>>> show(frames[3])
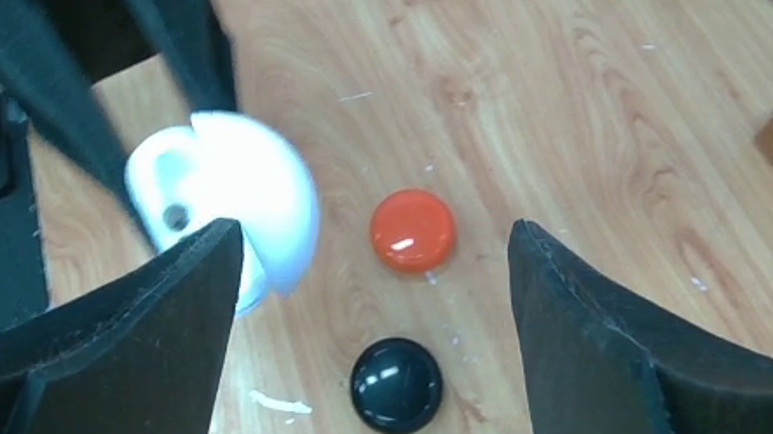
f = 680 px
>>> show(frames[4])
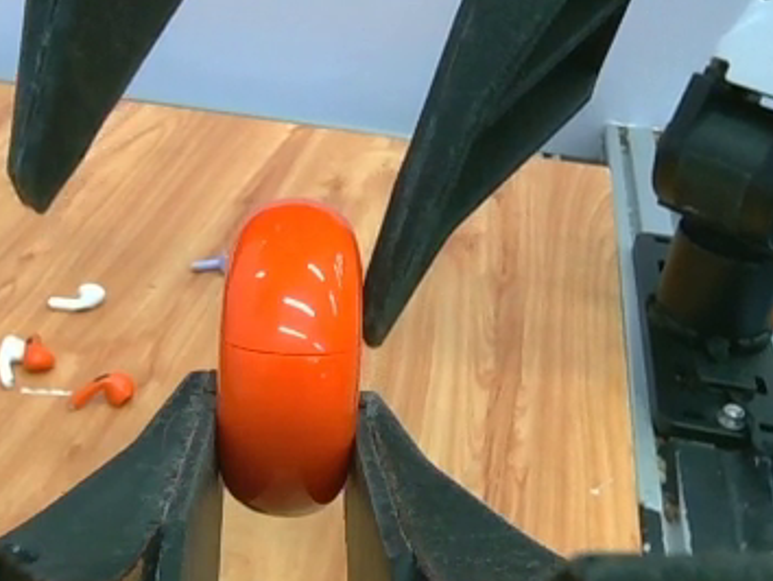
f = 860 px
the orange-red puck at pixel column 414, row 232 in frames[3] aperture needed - 2 in.
